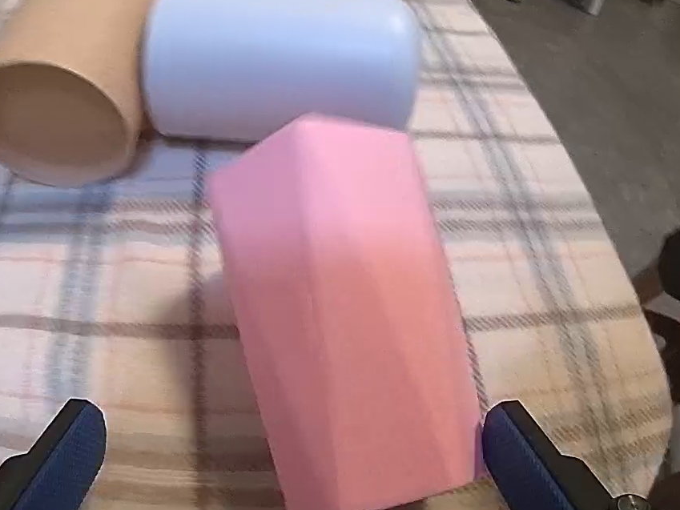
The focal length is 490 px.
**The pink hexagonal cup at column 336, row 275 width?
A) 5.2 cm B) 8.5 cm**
A) 5.2 cm

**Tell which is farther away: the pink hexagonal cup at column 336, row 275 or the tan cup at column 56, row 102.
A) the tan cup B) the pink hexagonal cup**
A) the tan cup

